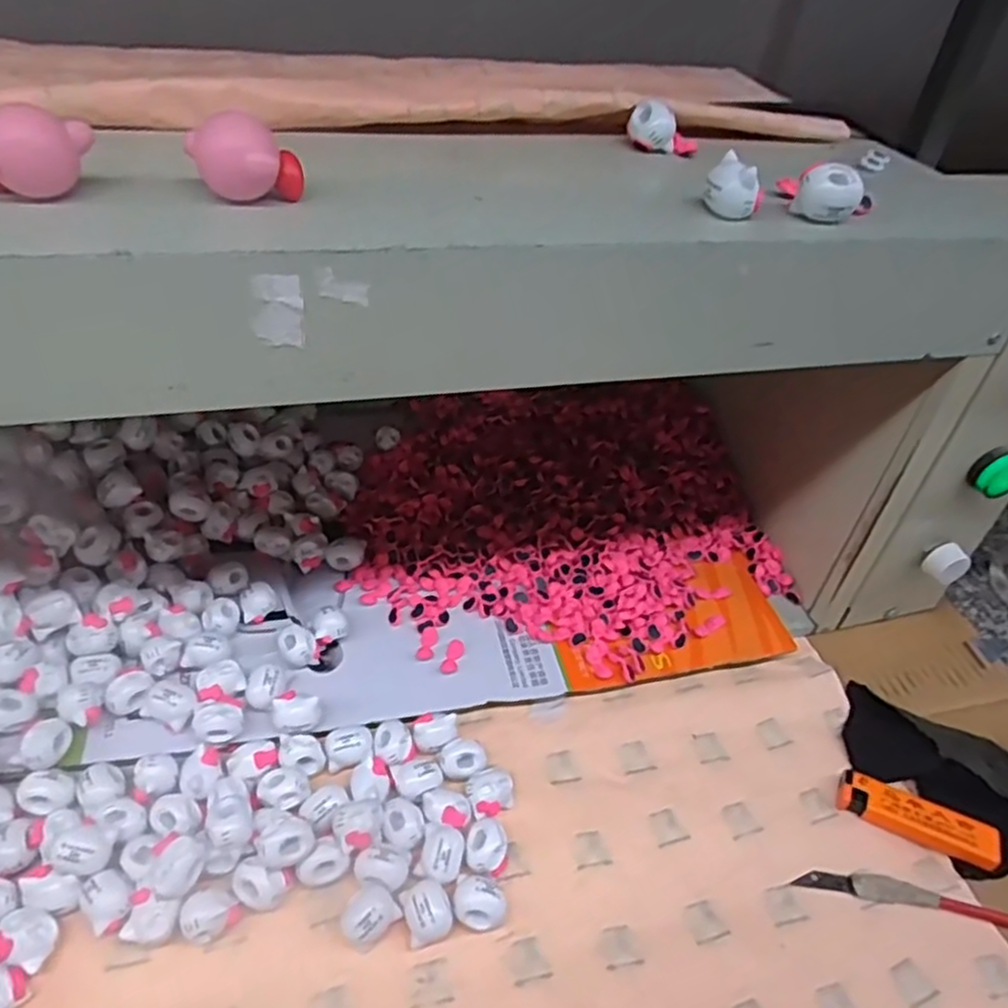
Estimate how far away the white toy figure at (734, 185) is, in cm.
29.8
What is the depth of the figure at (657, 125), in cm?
36.9
